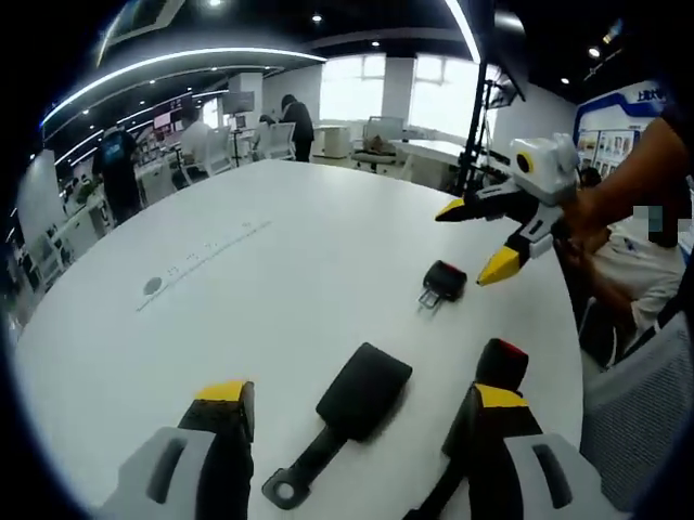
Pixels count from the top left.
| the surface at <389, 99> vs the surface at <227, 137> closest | The surface at <227, 137> |
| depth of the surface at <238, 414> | 0.07 metres |
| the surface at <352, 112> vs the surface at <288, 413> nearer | The surface at <288, 413> |
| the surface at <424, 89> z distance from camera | 3.24 metres |
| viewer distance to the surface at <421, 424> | 0.16 metres |
